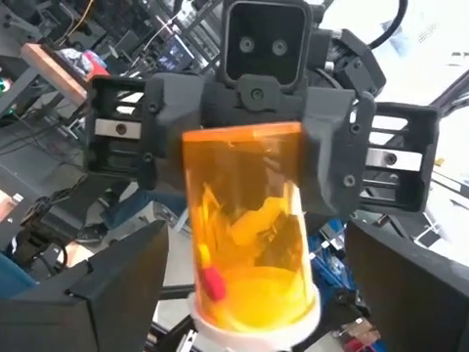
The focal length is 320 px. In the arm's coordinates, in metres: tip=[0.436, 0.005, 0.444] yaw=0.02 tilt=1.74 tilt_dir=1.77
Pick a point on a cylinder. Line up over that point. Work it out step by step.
Cylinder: pixel (255, 292)
Going straight down, the gripper lands at: (261, 234)
Offset right in the image ≈ 0.009 m
Offset up in the image ≈ -0.012 m
Image right, in the arm's axes = (cos(yaw), sin(yaw)) = (cos(0.02), sin(0.02)) = (1.000, 0.020)
Image up, in the arm's axes = (-sin(yaw), cos(yaw)) = (-0.020, 1.000)
Move = offset right × image right + offset up × image up = 0.009 × (1.000, 0.020) + (-0.012) × (-0.020, 1.000) = (0.009, -0.012) m
New position = tip + move = (0.436, 0.005) + (0.009, -0.012) = (0.445, -0.007) m
Distance to move = √(0.009² + (-0.012)²) = 0.015 m
Lined up before the move (within 0.02 m)? 0.015 < 0.02, so yes
